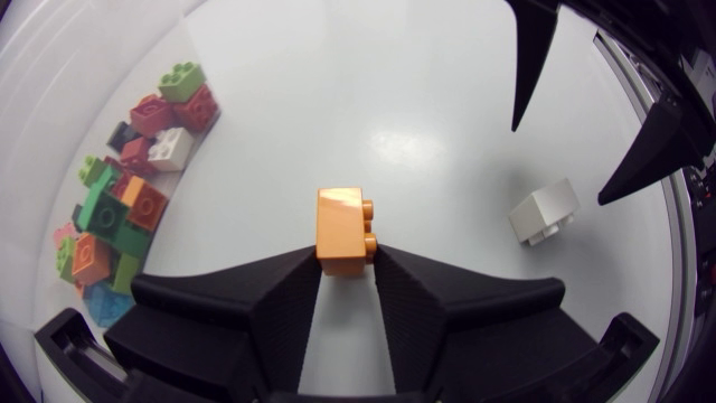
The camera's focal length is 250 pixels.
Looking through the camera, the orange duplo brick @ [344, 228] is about 10 centimetres away.
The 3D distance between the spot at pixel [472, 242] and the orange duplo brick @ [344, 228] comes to 8 centimetres.
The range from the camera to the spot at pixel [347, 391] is 10 centimetres.
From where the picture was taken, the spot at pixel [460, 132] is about 16 centimetres away.
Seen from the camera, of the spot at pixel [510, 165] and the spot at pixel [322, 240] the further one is the spot at pixel [510, 165].
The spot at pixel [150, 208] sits 15 centimetres from the camera.
